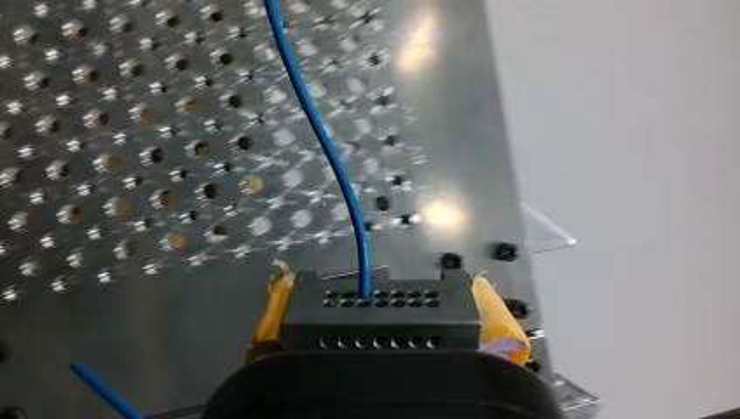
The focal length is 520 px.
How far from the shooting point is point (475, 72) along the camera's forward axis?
26.5 centimetres

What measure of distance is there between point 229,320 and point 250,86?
110mm

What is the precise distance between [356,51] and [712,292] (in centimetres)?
25.5

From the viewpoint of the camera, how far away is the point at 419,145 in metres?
0.261

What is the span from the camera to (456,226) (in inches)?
10.44

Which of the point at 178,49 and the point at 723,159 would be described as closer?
the point at 178,49

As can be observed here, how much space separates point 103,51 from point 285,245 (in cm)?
11.9

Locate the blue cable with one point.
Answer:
(327, 149)

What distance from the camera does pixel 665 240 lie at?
0.309 metres

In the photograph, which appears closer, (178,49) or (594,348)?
(178,49)

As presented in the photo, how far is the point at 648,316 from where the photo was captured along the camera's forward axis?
312 millimetres

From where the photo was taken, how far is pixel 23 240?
232 mm

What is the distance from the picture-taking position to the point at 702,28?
0.303m

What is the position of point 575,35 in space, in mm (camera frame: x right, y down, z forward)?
(111, -103, 289)

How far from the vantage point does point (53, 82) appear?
0.233 meters

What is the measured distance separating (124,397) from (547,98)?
26.1cm

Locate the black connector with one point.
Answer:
(381, 309)

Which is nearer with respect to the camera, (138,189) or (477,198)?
(138,189)

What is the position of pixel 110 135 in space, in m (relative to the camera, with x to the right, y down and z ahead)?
(-0.117, -0.040, 0.237)
